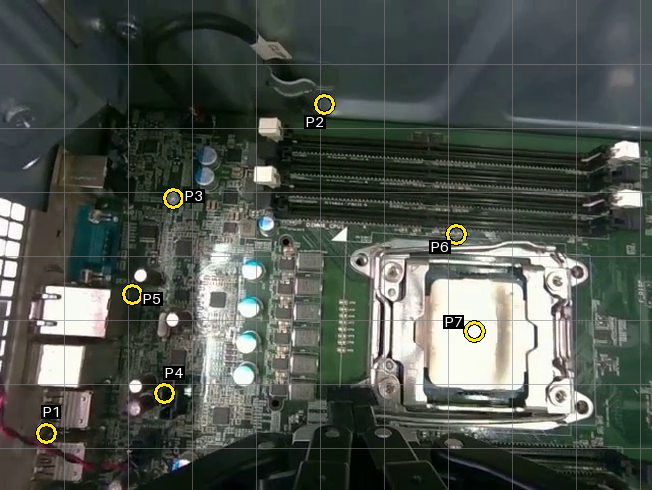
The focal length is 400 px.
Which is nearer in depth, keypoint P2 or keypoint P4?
keypoint P4
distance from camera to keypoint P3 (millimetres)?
173 mm
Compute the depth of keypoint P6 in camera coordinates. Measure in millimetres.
175 mm
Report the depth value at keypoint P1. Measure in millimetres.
145 mm
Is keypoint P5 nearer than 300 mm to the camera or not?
yes
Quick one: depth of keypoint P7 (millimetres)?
163 mm
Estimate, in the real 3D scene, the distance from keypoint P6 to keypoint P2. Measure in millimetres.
82 mm
